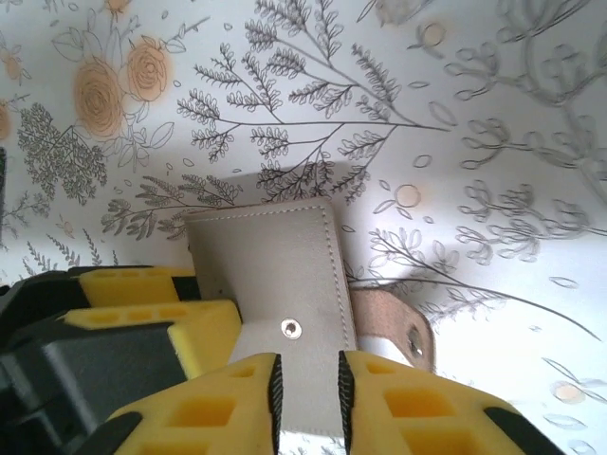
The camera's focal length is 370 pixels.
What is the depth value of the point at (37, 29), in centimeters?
Looks like 20.8 cm.
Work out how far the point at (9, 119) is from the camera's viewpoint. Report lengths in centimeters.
Somewhere near 24.2 cm.
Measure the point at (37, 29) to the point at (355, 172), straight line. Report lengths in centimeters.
Best guess: 20.3 cm.
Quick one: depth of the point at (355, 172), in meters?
About 0.146 m from the camera.
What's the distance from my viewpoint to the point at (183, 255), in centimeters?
The depth is 20.0 cm.
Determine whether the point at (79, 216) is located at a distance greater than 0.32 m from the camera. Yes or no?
no
